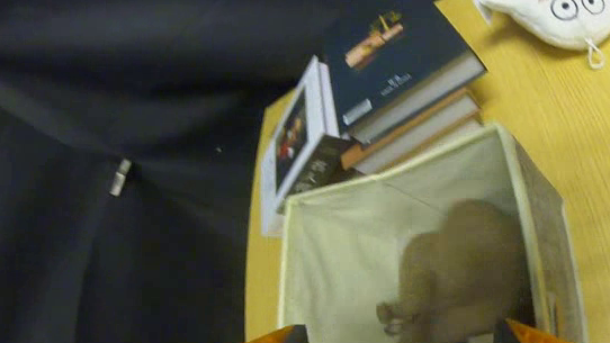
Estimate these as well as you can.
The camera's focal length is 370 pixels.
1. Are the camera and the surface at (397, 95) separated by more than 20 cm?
yes
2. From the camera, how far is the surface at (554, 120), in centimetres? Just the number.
32.8
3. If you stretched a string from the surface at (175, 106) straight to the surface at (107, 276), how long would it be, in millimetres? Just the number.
518
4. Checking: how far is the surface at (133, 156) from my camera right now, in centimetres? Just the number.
99.3
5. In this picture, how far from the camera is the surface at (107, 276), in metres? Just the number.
0.815
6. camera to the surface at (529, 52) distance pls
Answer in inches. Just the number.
15.0
